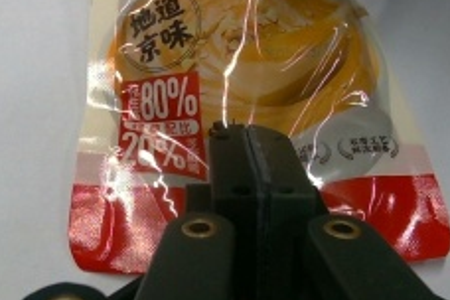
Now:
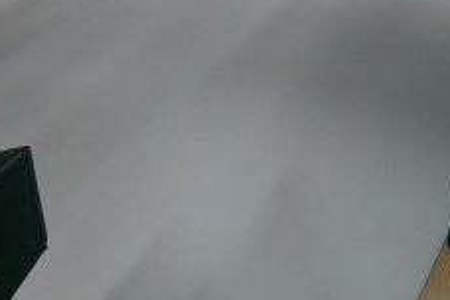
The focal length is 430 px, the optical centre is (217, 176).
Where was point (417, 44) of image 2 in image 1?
[379, 17]
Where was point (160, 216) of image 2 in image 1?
out of view
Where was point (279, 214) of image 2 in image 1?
out of view
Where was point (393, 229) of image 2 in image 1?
out of view
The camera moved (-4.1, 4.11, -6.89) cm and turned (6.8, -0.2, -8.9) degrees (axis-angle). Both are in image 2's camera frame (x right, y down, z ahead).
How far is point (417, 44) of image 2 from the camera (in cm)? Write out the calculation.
Same point in image 1: (379, 17)
Lens distortion: small
Corrected for the turn = (379, 17) rotated by (-6.8, 0.2, 8.9) degrees = (394, 98)
Shift in y = 98 - 44 = 54 px
Pixels from centre = 98 - 176 = -78 px
Depth = (focal length * move down - pixels from centre * move ahead) / shift = (430 * 4.11 - (-78) * (-6.89)) / 54 = (1767.3 - 537.42) / 54 = 1229.88 / 54 = 22.8 cm
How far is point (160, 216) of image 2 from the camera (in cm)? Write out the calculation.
Same point in image 1: out of view, so can't triangulate
Estimated depth ~ 15.2 cm
